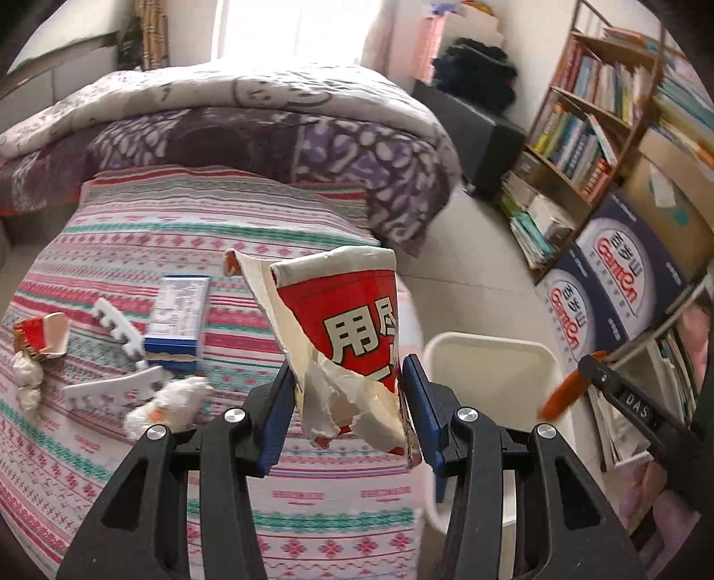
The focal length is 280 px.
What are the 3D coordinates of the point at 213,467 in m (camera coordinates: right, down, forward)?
(-0.034, 0.043, 0.052)

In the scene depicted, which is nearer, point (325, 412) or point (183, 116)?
point (325, 412)

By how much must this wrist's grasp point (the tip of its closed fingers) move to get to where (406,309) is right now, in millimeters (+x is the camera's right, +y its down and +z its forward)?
(64, -18, 185)

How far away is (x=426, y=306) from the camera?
69.0 centimetres

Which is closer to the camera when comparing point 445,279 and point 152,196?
point 152,196

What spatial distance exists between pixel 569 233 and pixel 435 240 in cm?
50.6

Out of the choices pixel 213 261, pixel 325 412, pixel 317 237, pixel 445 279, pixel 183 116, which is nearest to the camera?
pixel 325 412

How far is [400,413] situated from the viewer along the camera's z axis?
0.106 meters

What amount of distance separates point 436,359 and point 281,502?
215 mm

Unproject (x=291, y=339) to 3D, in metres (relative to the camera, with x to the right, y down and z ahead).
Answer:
(-0.022, 0.016, 0.099)

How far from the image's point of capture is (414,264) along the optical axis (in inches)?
30.73

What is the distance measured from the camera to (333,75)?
57.3 centimetres

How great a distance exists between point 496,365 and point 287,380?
1.095 feet

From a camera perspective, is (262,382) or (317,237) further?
(317,237)

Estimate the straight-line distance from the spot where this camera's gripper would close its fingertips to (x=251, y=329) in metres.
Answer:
0.164

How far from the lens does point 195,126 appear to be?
39.0cm

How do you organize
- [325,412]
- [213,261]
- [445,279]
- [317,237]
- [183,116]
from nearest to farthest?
1. [325,412]
2. [213,261]
3. [317,237]
4. [183,116]
5. [445,279]

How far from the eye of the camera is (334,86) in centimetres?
47.8

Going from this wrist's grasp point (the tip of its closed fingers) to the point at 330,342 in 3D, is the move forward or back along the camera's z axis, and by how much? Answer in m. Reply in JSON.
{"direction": "back", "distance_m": 0.028}

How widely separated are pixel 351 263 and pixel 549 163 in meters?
1.122

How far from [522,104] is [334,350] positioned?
185.5cm

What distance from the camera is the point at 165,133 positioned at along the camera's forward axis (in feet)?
1.247

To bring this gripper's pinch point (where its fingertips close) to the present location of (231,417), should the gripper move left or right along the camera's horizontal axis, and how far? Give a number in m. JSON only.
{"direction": "left", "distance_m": 0.036}

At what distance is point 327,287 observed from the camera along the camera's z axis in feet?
0.338

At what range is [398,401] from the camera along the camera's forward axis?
10.9 centimetres

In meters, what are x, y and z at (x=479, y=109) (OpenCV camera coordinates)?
(0.636, -0.921, 1.023)

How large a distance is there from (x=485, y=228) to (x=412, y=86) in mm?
1777
